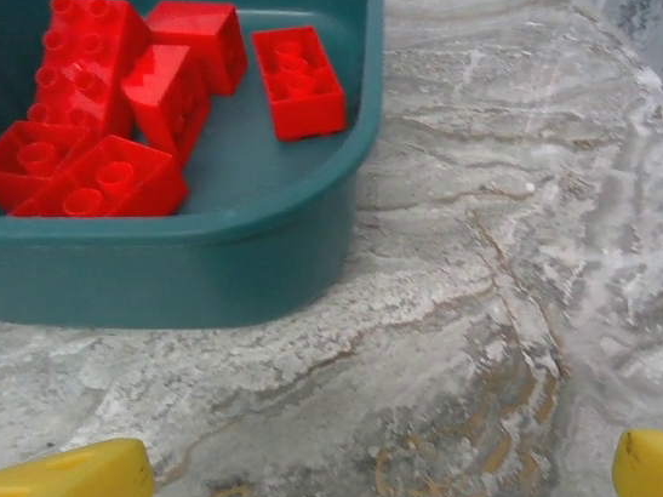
**The red lego at pixel (307, 101) width? Roughly is fine.**
Roughly 0.03 metres.

**How far does the red lego at pixel (307, 101) lie from the point of view of this shot? Roughly is fine.**
Roughly 0.20 metres.

